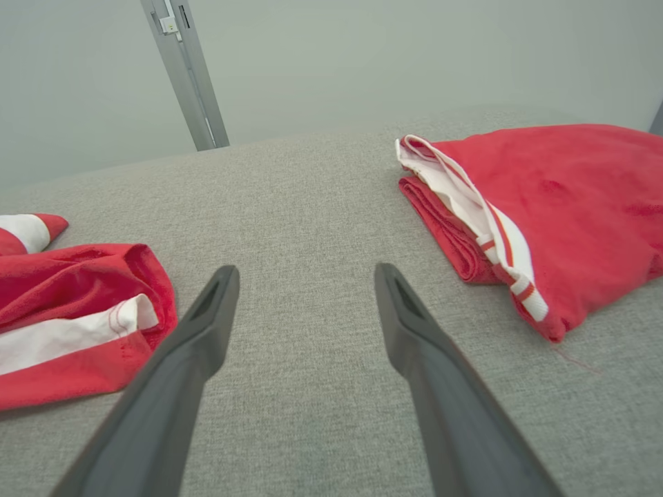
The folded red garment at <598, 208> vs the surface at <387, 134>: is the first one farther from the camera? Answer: No.
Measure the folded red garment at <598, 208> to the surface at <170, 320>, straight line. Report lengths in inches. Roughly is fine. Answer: 10 in.
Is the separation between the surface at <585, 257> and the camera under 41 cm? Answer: Yes.
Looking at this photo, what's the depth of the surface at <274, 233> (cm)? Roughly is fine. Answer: 25 cm.
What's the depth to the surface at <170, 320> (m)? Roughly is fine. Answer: 0.19 m.
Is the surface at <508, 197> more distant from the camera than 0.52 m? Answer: No.
